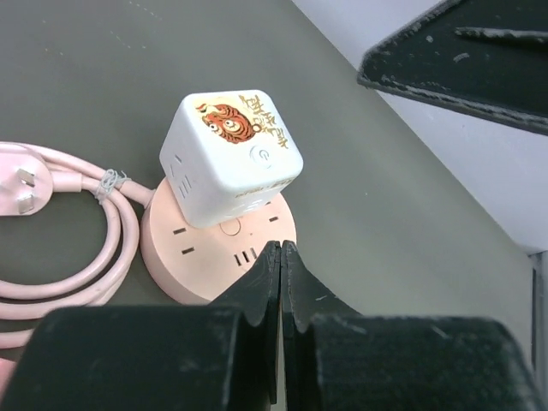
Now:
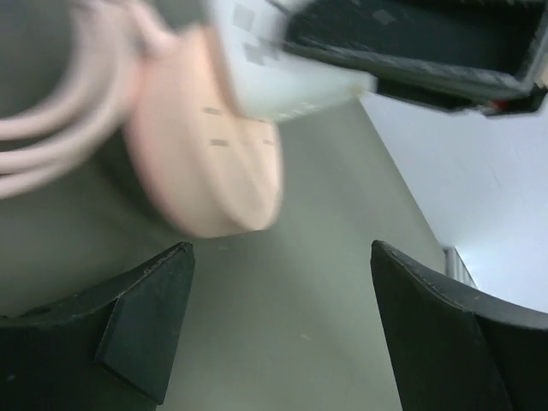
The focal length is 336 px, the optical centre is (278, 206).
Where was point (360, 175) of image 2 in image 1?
[396, 194]
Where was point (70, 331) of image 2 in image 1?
on the gripper
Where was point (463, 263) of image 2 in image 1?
out of view
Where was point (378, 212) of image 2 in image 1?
[422, 230]
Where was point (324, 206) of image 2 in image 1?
[344, 238]
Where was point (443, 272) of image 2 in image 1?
[529, 283]
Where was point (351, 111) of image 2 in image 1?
[384, 128]
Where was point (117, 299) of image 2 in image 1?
on the gripper
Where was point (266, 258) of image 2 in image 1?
hidden
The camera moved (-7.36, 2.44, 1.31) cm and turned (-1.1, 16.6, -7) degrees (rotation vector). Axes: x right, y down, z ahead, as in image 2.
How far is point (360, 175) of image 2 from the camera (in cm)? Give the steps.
Same point in image 1: (396, 194)
Lens distortion: small
Without the rotation = (396, 194) rotated by (1.1, -16.6, 7) degrees = (295, 196)
Shift in x = 295 - 360 = -65 px
Pixels from centre = 295 - 278 = 17 px
Depth = (focal length * move right - pixels from centre * move ahead) / shift = (336 * (-7.36) - 17 * 1.31) / (-65) = (-2472.96 - 22.27) / (-65) = -2495.23 / (-65) = 38.4 cm
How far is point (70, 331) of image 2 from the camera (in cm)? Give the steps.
Same point in image 1: it moves with the camera, so can't triangulate
Depth ≈ 6.4 cm
